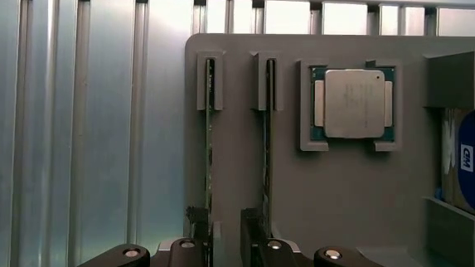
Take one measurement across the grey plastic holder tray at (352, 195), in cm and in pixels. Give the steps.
Physical size ≈ 16.9 cm
Opposite edges: (186, 156), (439, 159)
Apparent size = sqrt((439 - 186)^2 + (159 - 156)^2) = 253 px
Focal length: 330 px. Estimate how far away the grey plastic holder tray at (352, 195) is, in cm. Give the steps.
Depth = focal length * physical size / apparent size = 330 * 16.9 / 253 = 22.0 cm
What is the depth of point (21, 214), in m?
0.221
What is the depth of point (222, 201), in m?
0.213
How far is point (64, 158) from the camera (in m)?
0.221
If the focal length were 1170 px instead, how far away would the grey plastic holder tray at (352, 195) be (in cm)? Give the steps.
Depth = focal length * physical size / apparent size = 1170 * 16.9 / 253 = 78.2 cm
